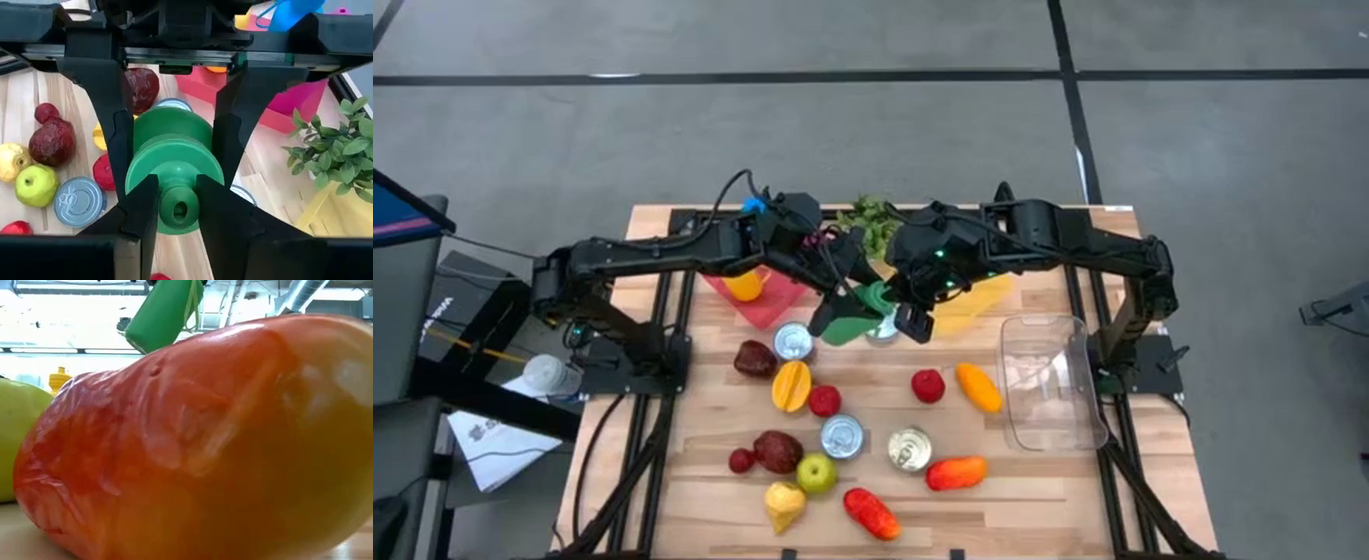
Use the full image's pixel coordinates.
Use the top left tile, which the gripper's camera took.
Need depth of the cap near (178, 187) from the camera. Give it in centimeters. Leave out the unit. 9.8
